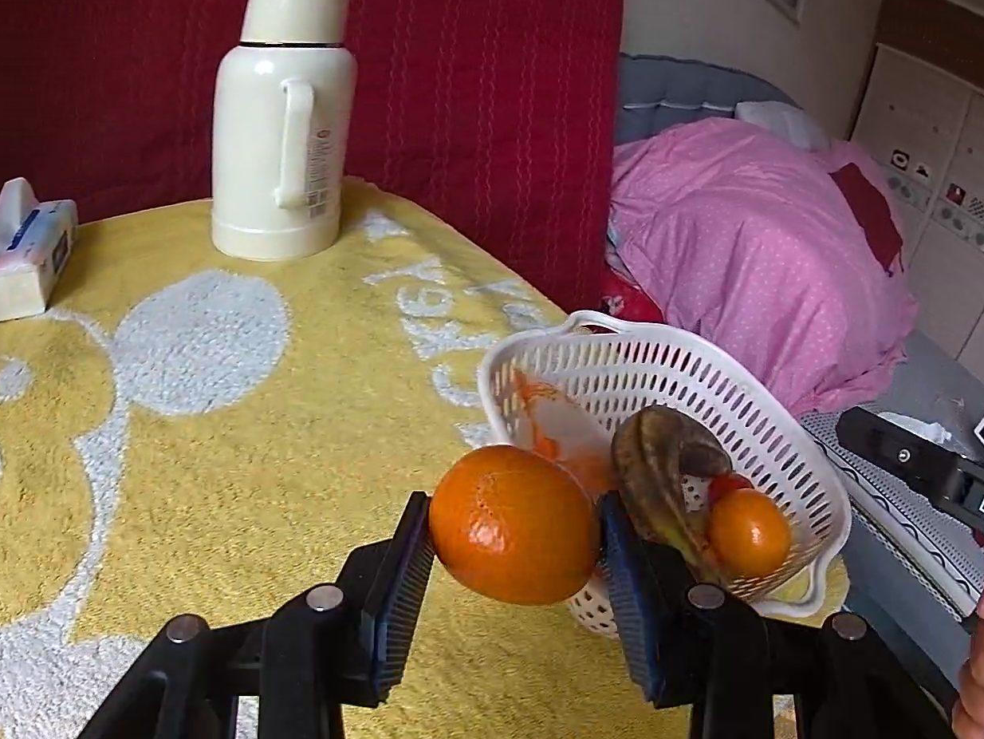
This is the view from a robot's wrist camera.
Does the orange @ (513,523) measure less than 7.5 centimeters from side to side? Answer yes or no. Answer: Yes.
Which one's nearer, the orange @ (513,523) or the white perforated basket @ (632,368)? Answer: The orange is in front.
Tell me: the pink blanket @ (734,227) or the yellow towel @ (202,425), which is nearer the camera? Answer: The yellow towel is the nearer one.
